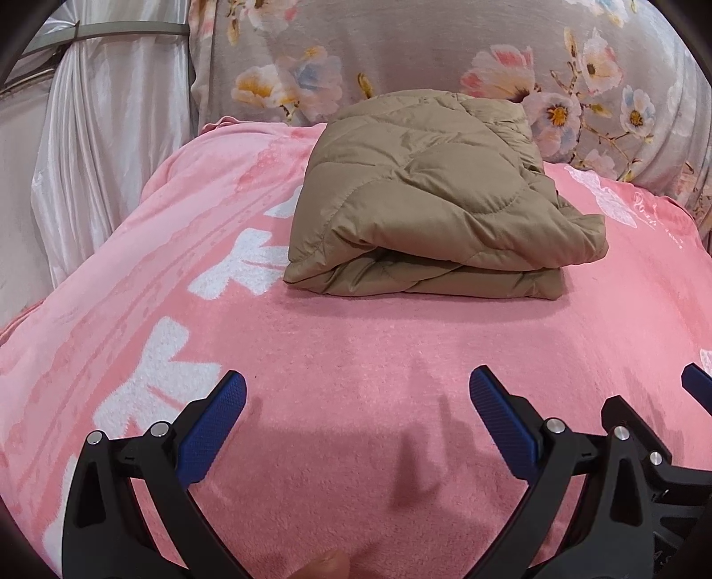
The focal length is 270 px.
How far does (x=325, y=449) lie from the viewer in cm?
12.0

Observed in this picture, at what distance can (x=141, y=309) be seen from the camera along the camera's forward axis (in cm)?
19.8

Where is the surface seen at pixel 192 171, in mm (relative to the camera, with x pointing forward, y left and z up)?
(412, 308, 221)

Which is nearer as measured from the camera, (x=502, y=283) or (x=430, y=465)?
(x=430, y=465)

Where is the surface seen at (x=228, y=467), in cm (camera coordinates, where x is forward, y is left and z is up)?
(10.9, 6.6, -9.2)

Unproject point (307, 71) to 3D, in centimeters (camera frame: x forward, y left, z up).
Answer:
(48.2, 11.4, 51.0)

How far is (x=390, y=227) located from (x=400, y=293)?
0.221 feet

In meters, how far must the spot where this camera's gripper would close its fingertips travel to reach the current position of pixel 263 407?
0.06

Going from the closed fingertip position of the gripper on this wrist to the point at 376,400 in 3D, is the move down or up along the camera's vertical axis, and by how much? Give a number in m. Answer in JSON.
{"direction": "down", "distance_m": 0.026}

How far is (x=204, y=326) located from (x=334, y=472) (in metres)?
0.14

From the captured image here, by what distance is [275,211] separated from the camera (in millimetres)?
333

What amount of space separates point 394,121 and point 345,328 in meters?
0.21

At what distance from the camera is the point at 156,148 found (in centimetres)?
43.2

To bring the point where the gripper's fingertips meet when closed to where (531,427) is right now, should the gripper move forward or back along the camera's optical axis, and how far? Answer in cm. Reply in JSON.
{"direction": "back", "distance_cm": 6.8}

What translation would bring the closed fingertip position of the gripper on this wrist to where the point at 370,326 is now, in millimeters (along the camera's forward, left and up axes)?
(53, -10, 10)

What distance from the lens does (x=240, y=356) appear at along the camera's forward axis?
0.542 feet

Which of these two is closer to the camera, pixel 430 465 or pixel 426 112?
pixel 430 465

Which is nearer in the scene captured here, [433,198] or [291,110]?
[433,198]

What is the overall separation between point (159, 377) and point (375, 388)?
14.6 centimetres

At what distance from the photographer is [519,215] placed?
14.4 centimetres

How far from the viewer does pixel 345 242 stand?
0.17 metres

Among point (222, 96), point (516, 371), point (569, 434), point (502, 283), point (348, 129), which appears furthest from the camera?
point (222, 96)

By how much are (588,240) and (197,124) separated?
31.04 inches

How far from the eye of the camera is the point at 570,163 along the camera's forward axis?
518mm

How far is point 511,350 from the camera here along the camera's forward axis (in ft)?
0.52

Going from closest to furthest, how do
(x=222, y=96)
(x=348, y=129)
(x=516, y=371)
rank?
(x=516, y=371) < (x=348, y=129) < (x=222, y=96)

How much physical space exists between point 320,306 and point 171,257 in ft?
0.69
